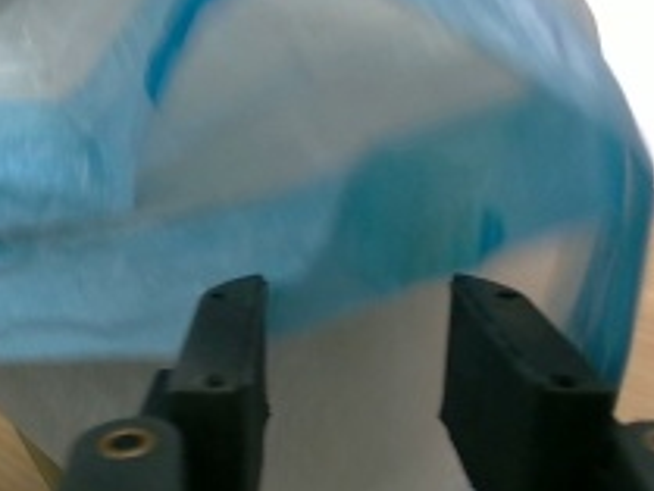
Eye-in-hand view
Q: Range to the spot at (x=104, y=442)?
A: The camera is 6.5 cm from the spot at (x=104, y=442).
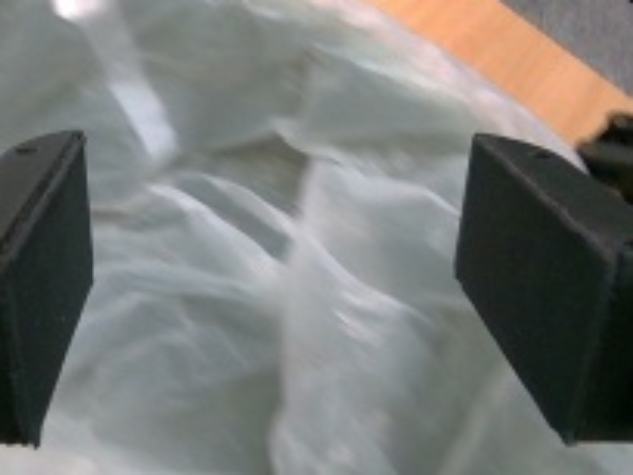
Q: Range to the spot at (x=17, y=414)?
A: The camera is 7.6 cm from the spot at (x=17, y=414).
